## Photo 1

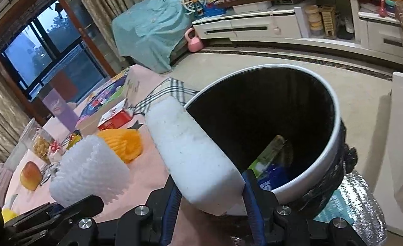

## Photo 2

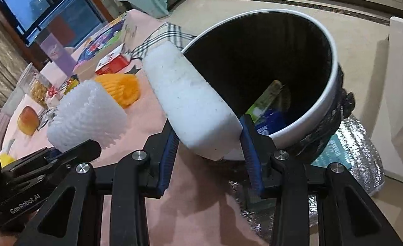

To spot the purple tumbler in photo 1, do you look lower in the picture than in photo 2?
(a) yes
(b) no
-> a
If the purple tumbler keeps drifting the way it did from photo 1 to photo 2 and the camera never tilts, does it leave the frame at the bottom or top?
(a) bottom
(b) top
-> b
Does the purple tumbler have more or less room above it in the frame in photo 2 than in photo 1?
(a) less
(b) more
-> a
